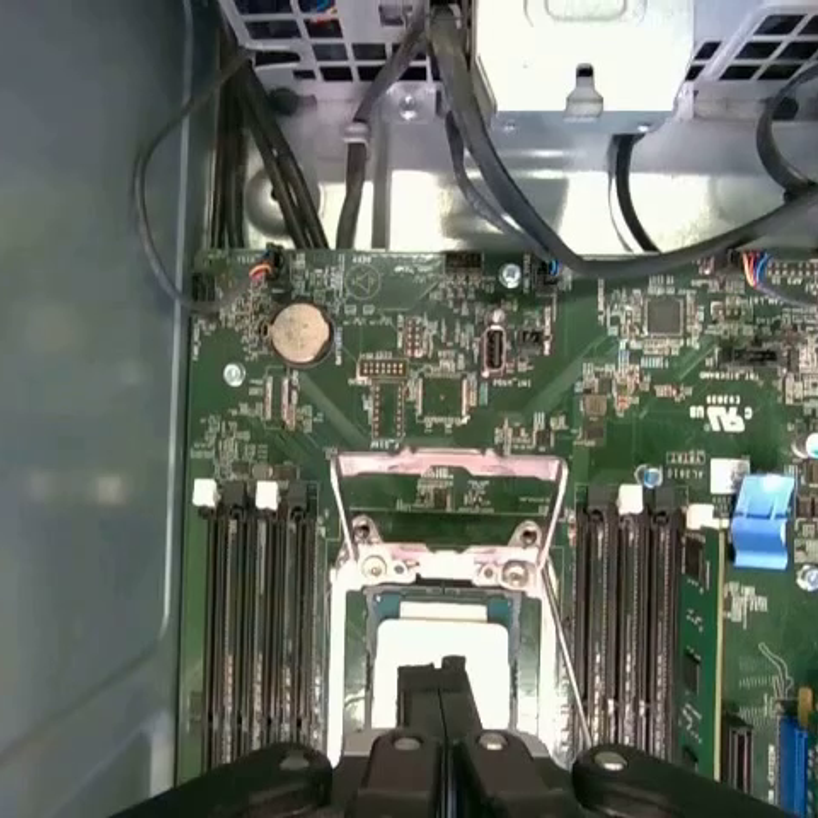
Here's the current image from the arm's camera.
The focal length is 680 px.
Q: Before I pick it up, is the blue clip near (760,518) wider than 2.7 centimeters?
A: No.
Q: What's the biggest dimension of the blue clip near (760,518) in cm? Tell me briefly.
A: Taking its longest dimension, the blue clip near (760,518) measures about 3.0 centimeters.
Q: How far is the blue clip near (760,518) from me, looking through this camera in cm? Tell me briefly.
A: Seen from the camera, the blue clip near (760,518) lies at a depth of 21.8 centimeters.
